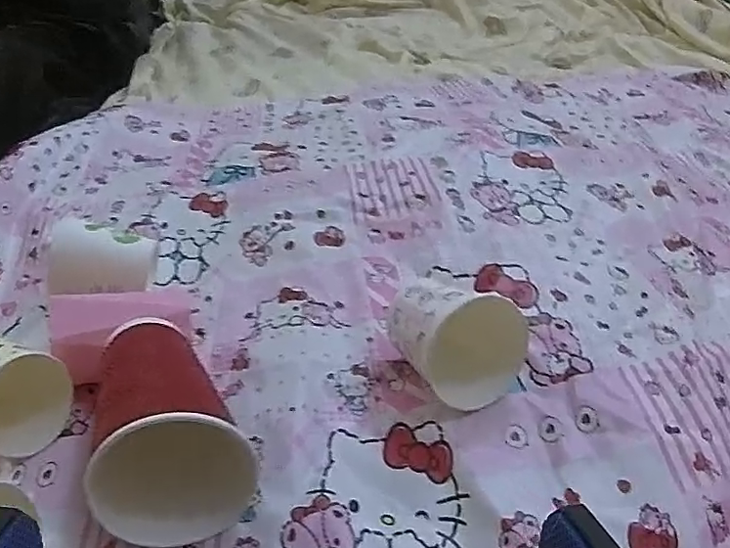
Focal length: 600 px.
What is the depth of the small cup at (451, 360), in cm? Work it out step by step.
Real size ~ 6.3 cm
Edge pixels: (441, 401), (468, 292)
Size in pixels = sqrt((468 - 441)**2 + (401 - 292)**2) = 112 px
Depth = focal length * real size / size in pixels = 600 * 6.3 / 112 = 33.8 cm
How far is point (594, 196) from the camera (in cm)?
49.2
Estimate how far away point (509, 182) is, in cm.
52.9
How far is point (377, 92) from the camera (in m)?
0.802
